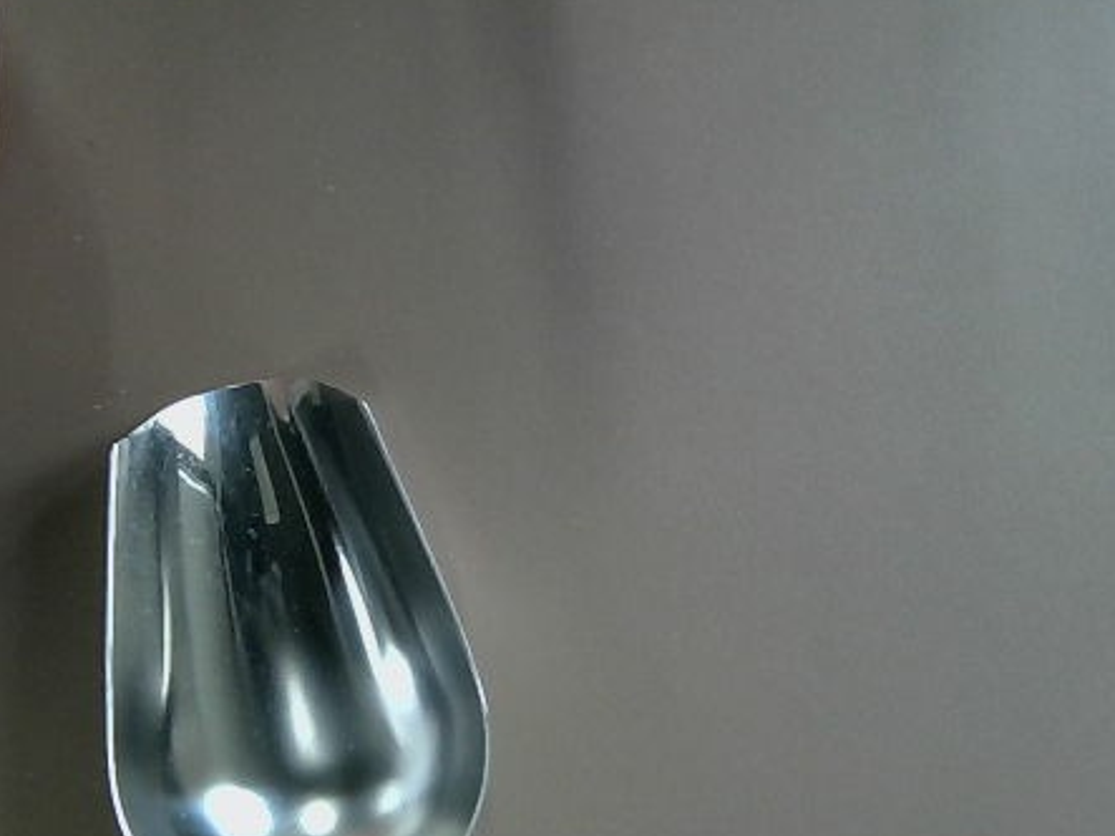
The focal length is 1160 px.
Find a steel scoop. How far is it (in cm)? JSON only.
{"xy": [293, 693], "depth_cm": 31.5}
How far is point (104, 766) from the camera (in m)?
0.339
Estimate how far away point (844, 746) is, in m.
0.348
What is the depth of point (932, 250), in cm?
33.8
